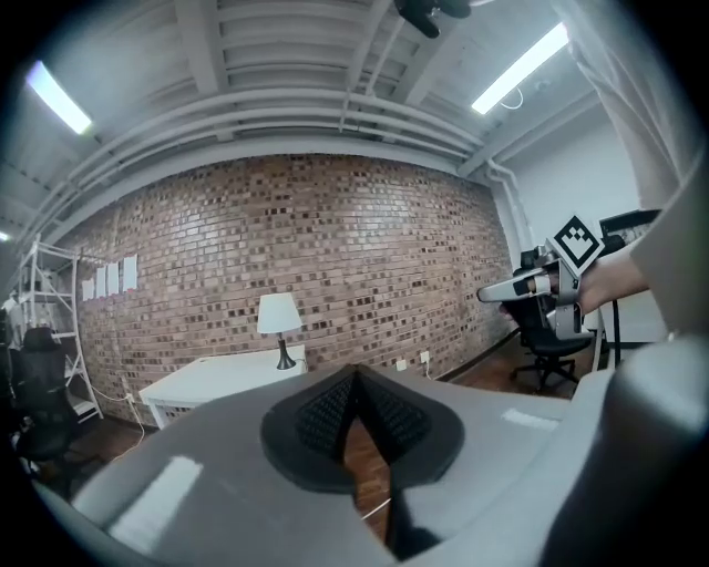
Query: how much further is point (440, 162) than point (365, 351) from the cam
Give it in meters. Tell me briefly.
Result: Depth difference is 0.51 meters.
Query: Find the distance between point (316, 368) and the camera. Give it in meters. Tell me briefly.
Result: Roughly 1.15 meters.
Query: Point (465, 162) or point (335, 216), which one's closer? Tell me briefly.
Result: Looks like point (335, 216).
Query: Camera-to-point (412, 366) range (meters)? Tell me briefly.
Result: It's 1.37 meters away.
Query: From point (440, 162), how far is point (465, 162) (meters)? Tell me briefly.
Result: Approximately 0.38 meters.
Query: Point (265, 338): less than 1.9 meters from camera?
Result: yes
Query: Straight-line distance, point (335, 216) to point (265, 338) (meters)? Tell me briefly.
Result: They're about 1.08 meters apart.
